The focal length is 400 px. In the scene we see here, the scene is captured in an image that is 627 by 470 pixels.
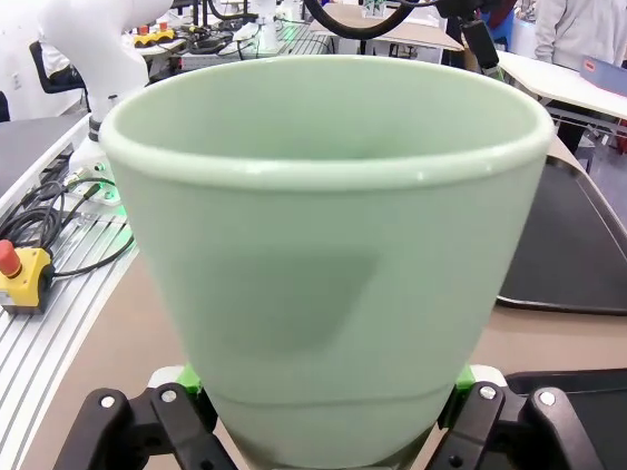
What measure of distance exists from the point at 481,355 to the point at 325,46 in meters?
1.744

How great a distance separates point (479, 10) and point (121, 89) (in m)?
0.540

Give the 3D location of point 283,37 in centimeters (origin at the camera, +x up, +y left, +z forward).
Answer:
(96.8, 15.4, 180.8)

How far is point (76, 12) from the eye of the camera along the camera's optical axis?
42.6 centimetres

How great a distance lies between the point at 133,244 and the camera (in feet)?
1.949

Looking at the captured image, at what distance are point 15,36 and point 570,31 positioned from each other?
11.411 feet

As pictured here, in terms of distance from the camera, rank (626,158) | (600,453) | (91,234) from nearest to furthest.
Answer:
(600,453), (91,234), (626,158)

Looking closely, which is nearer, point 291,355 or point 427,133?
point 291,355

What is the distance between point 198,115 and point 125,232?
1.903ft

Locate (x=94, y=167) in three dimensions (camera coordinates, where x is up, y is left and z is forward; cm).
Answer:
(11.5, 38.0, 61.8)

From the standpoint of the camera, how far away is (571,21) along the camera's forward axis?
4.431ft

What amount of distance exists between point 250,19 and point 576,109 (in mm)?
1381

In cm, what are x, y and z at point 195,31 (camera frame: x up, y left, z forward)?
(101.5, 60.0, 178.2)

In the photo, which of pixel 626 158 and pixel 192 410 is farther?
pixel 626 158

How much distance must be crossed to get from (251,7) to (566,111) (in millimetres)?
1347

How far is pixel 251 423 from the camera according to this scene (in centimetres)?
9.0

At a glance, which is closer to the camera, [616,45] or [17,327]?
[17,327]

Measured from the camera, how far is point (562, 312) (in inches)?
13.04

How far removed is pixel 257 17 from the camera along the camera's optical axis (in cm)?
150.9

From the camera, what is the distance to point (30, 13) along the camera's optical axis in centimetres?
216.3

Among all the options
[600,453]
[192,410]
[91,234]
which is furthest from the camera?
[91,234]

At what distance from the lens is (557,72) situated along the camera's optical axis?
1.282 meters

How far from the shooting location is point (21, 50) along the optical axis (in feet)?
7.260
